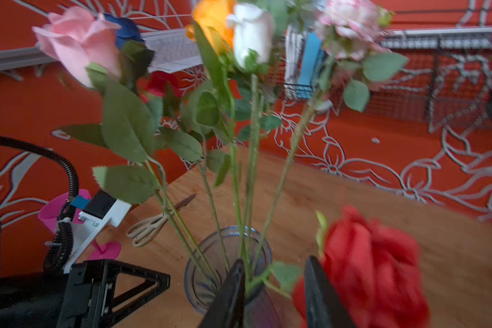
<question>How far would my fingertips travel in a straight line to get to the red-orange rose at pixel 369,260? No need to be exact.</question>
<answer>The red-orange rose at pixel 369,260 is 5 cm away.</answer>
